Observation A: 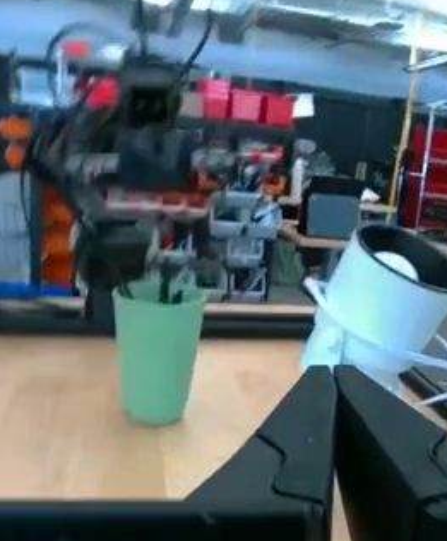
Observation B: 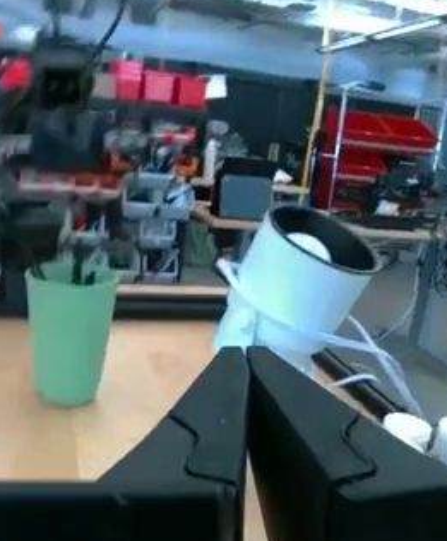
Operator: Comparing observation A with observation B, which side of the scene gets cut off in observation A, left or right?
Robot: Right
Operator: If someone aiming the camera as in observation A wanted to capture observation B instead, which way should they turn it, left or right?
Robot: Right
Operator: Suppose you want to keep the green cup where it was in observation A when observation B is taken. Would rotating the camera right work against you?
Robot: Yes
